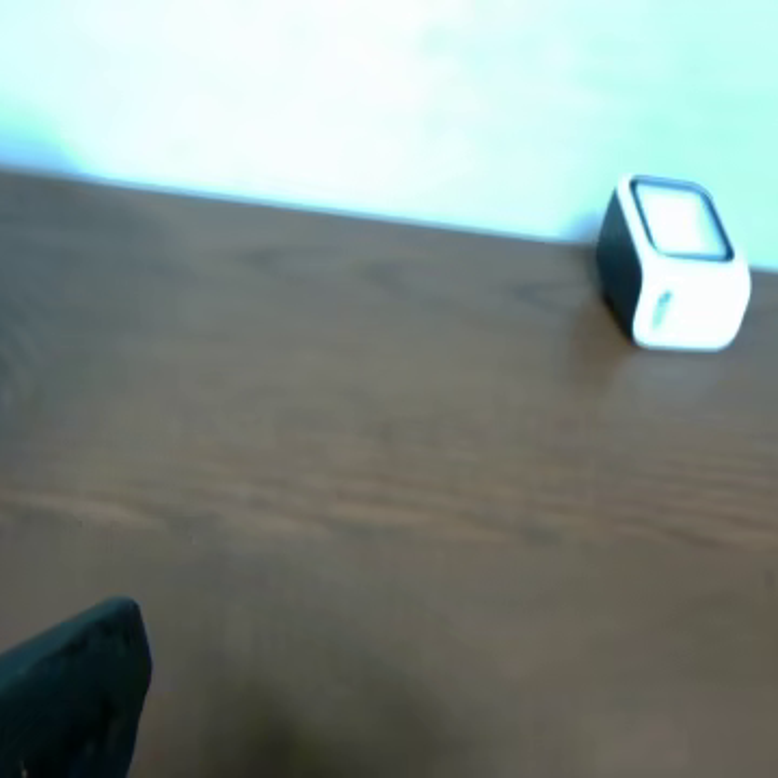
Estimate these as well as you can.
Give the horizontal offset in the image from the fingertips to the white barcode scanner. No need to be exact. right 13 cm
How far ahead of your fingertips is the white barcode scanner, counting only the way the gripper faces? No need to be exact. 40 cm
